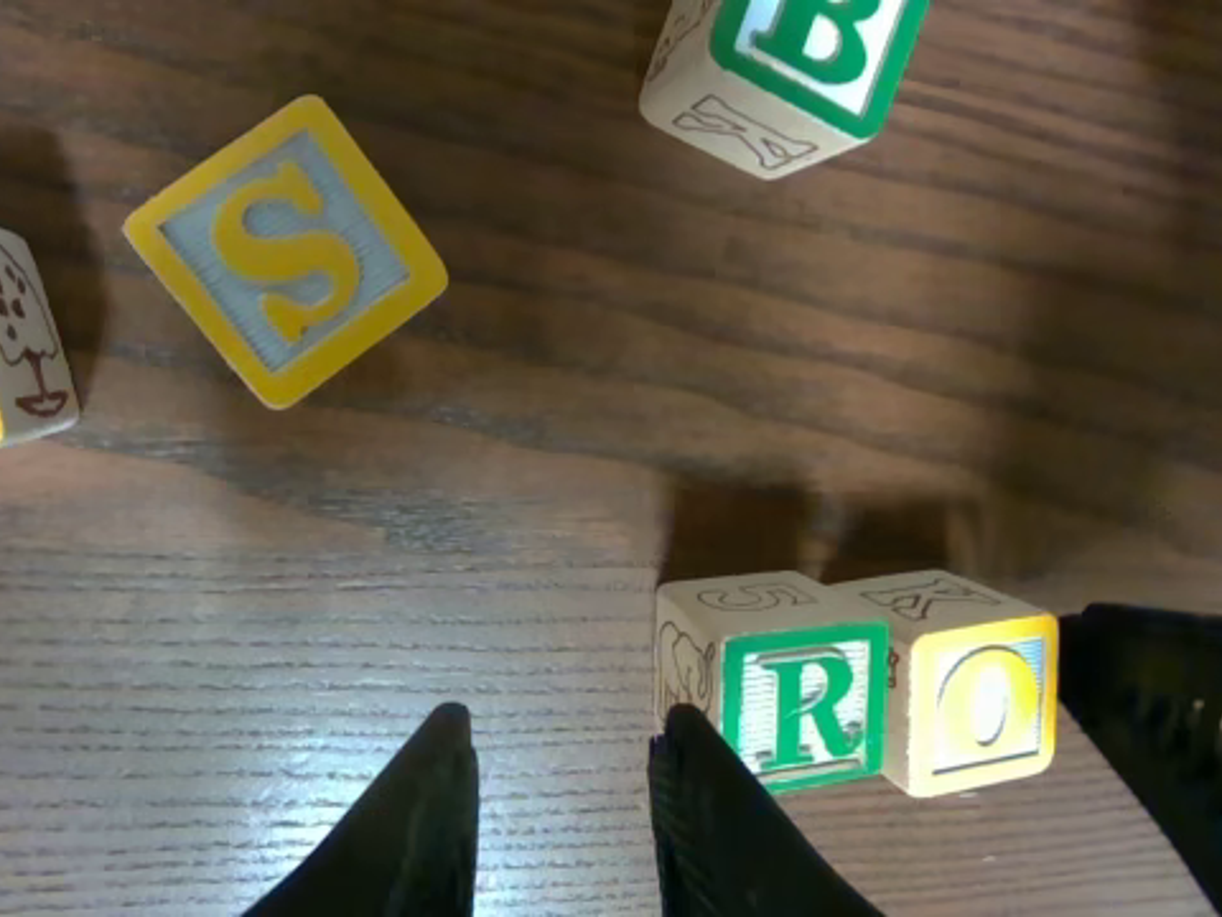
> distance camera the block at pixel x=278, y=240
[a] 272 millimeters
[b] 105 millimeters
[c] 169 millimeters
[b]
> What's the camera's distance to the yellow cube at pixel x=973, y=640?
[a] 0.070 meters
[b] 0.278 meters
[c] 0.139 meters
[c]
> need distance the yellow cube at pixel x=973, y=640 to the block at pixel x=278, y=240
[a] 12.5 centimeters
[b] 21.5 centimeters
[a]
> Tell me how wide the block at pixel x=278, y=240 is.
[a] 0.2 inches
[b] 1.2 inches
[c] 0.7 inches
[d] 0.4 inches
[b]
